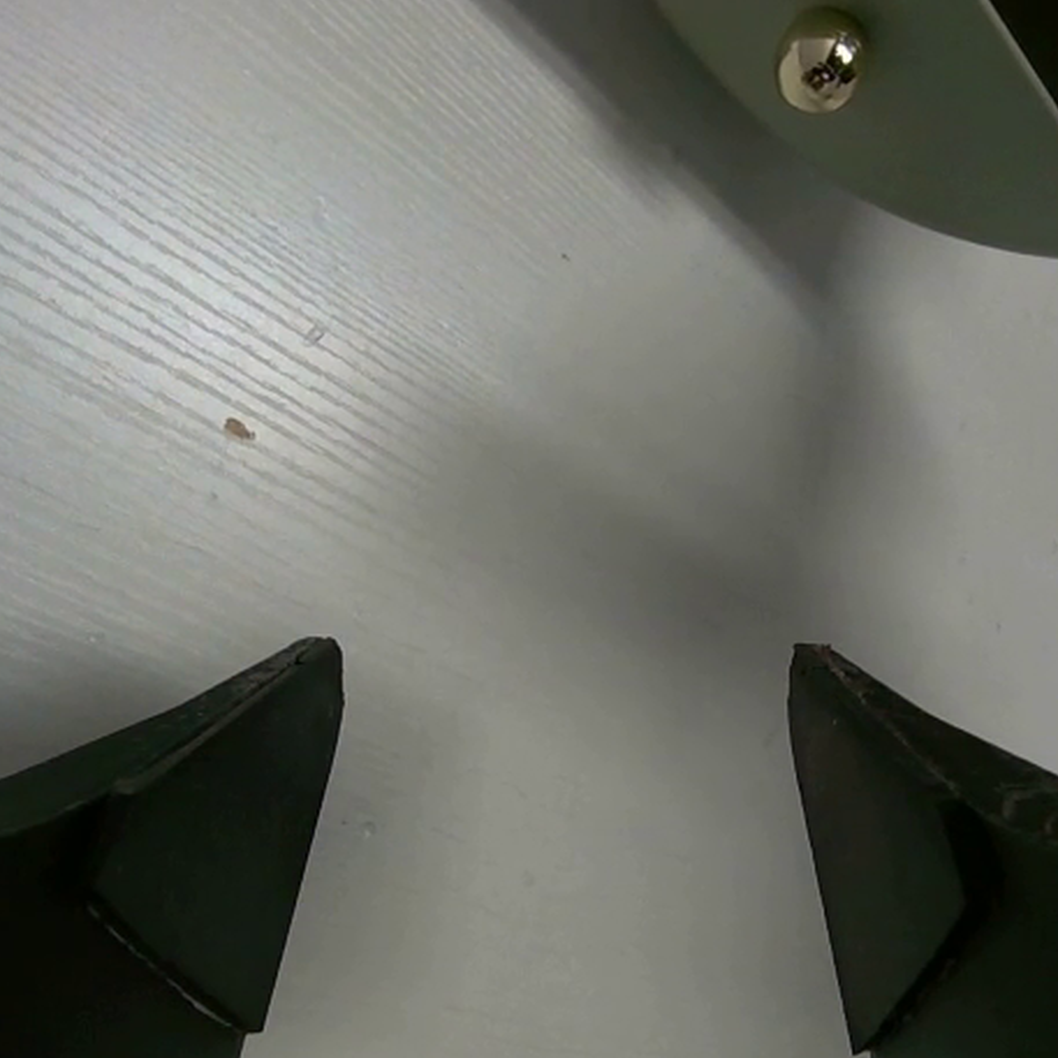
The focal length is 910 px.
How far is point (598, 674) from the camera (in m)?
0.270
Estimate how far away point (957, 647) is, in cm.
37.2
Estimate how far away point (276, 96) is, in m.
0.206
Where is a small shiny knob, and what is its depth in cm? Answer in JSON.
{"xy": [820, 63], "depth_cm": 21.5}
